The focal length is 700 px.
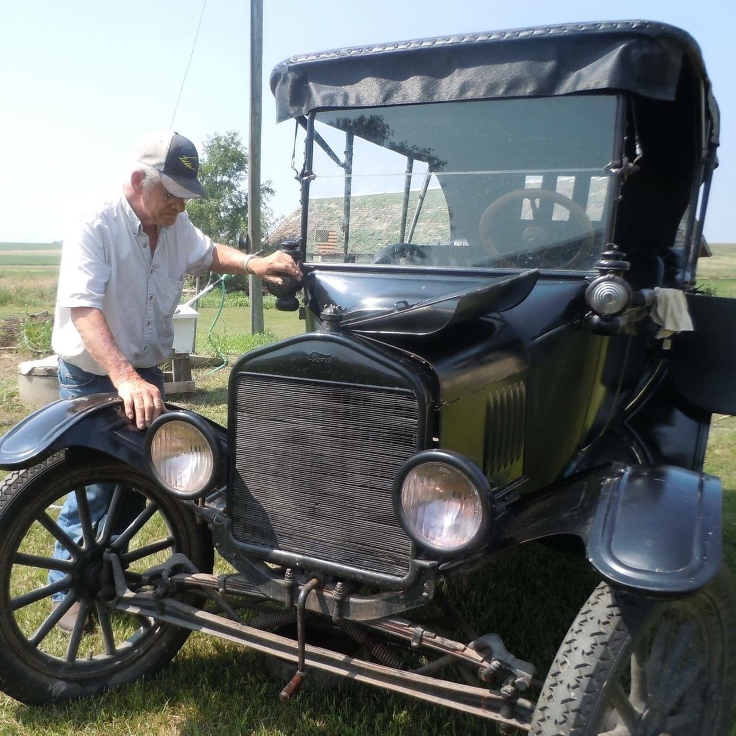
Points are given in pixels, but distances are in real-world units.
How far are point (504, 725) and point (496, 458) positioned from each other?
0.76 m

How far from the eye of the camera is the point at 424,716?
2428mm

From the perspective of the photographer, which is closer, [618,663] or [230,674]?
[618,663]

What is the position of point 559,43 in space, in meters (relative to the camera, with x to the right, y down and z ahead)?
(0.66, -1.12, 2.43)

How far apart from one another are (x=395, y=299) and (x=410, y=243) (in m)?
0.49

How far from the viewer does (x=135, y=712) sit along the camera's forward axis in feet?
7.97

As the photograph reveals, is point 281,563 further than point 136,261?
No

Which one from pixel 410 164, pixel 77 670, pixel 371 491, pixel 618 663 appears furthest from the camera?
pixel 410 164

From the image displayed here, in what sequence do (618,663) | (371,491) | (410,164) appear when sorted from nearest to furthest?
(618,663), (371,491), (410,164)

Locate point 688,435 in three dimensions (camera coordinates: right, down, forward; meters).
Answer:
(1.39, 0.29, 3.04)

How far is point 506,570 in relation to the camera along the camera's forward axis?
11.8 ft

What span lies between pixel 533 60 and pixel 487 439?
53.6 inches

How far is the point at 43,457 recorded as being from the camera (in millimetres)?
2316

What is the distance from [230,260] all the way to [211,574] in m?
1.53

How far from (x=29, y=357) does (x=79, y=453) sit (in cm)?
722

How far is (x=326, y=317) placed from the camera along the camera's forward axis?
2.08 m

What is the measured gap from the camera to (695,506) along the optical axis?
1.83m

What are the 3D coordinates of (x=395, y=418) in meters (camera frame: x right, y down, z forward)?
(0.08, 0.14, 1.94)

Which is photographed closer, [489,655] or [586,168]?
[489,655]

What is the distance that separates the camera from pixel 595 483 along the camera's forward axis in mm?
2037

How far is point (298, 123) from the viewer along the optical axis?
3.17 meters

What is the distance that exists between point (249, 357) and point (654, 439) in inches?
72.7

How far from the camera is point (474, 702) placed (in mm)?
1871
